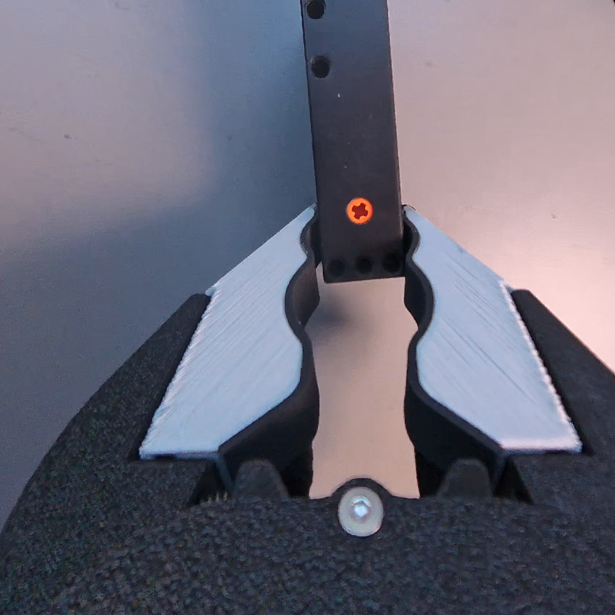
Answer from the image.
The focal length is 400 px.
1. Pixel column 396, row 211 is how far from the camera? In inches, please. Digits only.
4.4
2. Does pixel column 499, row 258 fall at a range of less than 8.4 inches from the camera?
yes
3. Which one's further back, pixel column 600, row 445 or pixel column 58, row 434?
pixel column 58, row 434
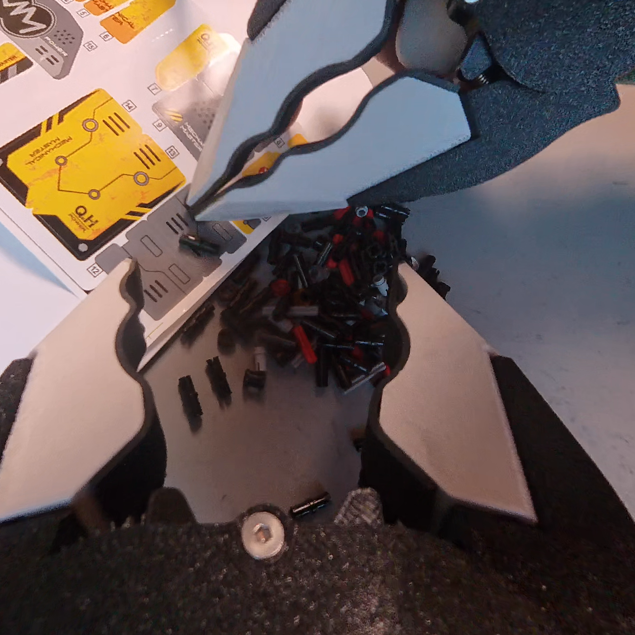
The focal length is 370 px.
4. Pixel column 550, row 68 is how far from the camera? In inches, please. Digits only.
3.9
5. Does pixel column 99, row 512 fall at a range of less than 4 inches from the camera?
yes
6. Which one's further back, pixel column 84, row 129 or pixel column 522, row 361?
pixel column 522, row 361
